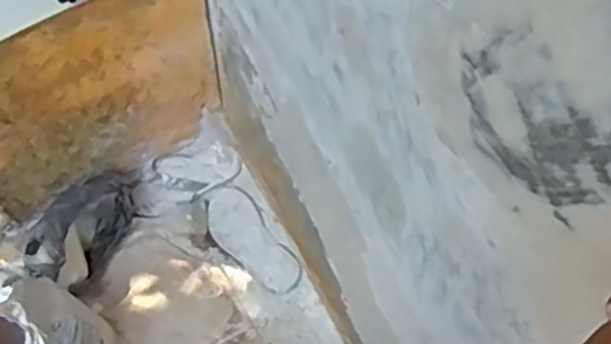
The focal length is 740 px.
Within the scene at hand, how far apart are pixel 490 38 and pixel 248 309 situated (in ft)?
3.736

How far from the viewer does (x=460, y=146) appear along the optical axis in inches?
27.27

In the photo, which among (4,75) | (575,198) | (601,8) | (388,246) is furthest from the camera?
(4,75)

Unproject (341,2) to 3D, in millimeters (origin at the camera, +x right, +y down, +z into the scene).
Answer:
(38, -176, 806)

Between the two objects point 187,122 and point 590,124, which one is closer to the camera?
point 590,124

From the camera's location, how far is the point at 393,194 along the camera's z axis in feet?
3.058

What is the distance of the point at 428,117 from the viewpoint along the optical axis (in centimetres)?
73.7

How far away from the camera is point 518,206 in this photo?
0.642 m

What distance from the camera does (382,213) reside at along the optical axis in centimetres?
98.0

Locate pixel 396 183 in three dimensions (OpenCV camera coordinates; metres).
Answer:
(0.108, 0.015, 0.889)

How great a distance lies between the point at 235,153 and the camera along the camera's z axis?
1737 millimetres

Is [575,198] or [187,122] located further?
[187,122]

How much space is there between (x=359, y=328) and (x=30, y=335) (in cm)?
60.5

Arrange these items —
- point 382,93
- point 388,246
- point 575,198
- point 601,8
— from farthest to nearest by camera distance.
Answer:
point 388,246 > point 382,93 > point 575,198 > point 601,8

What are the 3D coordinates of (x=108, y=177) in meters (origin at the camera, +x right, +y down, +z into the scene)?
(-0.440, 0.014, 1.651)

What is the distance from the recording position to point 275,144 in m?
1.369

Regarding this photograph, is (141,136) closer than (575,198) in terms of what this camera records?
No

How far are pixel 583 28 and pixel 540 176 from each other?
151 mm

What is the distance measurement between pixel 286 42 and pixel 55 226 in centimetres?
78.8

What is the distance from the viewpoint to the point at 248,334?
1583mm

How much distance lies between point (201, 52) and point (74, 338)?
1.967 ft

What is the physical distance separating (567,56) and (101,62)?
1.001 m

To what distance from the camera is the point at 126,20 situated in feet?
4.204
